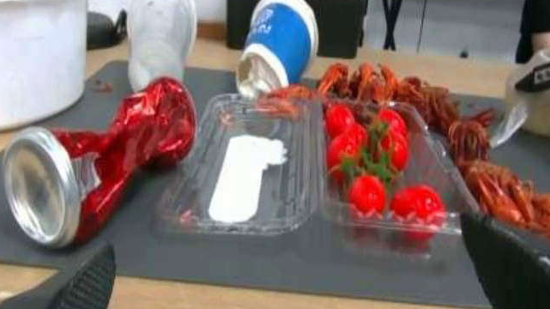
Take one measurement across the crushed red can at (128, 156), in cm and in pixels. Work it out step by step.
Real span ≈ 14.0 cm
Opposite edges: (8, 202), (195, 132)
Span in the image = √((195 − 8)² + (202 − 132)²) = 200 px
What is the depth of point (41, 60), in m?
0.386
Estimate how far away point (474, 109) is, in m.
0.536
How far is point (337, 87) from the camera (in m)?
0.479
